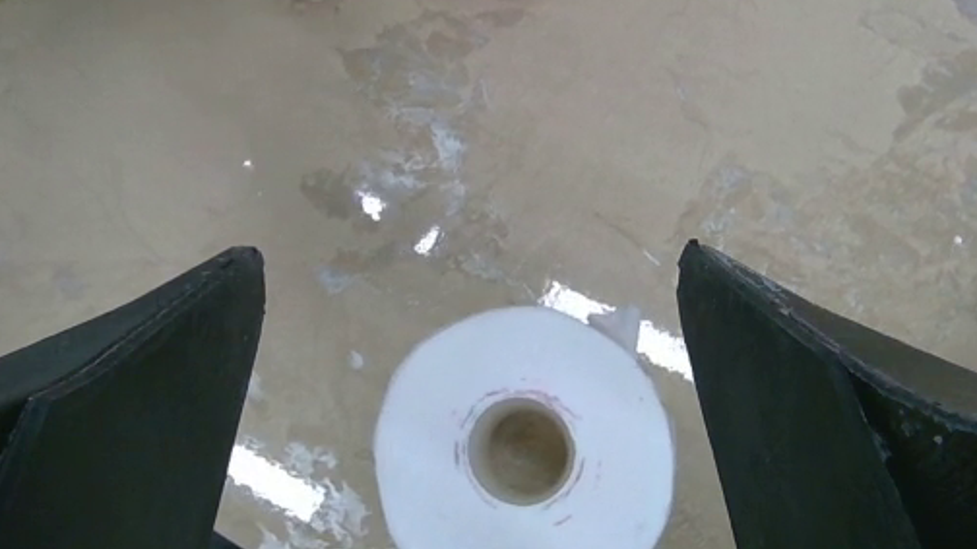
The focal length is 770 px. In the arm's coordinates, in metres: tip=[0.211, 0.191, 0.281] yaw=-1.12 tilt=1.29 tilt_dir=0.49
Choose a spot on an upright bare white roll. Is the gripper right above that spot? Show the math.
Upright bare white roll: pixel (522, 484)
Going straight down, the gripper lands at: (521, 374)
Gap right in the picture ≈ 0.000 m
Gap up in the picture ≈ -0.038 m
Picture right, in the arm's axes = (cos(yaw), sin(yaw)) = (cos(-1.12), sin(-1.12)) = (0.436, -0.900)
Picture up, in the arm's axes = (-sin(yaw), cos(yaw)) = (0.900, 0.436)
Move = gap right × picture right + gap up × picture up = 0.000 × (0.436, -0.900) + (-0.038) × (0.900, 0.436) = (-0.034, -0.017) m
Goal = tip + move = (0.211, 0.191) + (-0.034, -0.017) = (0.177, 0.174) m
Length of the move = √((-0.034)² + (-0.017)²) = 0.038 m
Lined up (within 0.02 m)? 0.038 ≥ 0.02, so no
